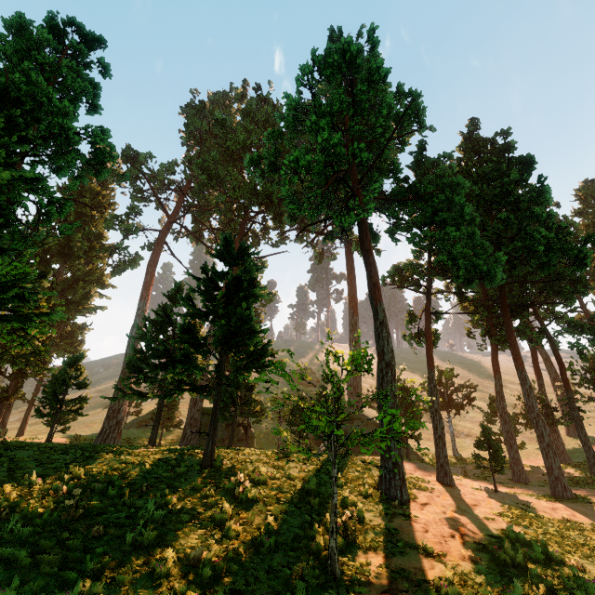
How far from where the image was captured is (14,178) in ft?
34.8

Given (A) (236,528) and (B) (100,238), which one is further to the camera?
(B) (100,238)

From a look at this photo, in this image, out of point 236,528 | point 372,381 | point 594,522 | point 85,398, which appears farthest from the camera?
point 372,381

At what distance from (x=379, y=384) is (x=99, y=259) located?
40.5 meters

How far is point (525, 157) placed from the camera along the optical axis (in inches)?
938

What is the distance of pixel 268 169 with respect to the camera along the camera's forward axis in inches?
882

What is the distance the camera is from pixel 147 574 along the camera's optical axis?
20.1ft

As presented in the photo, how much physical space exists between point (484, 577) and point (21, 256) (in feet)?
110

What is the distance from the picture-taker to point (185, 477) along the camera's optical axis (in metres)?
11.4

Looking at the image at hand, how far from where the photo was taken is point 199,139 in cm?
4094

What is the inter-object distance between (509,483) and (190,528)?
23657 mm

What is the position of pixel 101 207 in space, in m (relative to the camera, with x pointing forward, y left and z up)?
(43.41, 28.55, 13.09)

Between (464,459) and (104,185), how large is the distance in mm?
61493

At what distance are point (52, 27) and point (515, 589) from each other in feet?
104

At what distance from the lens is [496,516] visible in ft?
39.9

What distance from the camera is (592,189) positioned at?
40375 millimetres

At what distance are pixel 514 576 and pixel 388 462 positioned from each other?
5.65m

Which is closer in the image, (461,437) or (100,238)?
(461,437)

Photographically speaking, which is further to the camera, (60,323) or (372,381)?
(372,381)

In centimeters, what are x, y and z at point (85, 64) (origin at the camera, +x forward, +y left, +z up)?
(1872, 1337, 1465)

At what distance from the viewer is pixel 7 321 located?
383 inches

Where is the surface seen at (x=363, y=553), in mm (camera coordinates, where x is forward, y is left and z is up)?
(8086, -1781, -6961)

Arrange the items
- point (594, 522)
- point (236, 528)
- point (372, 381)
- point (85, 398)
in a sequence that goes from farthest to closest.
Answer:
1. point (372, 381)
2. point (85, 398)
3. point (594, 522)
4. point (236, 528)
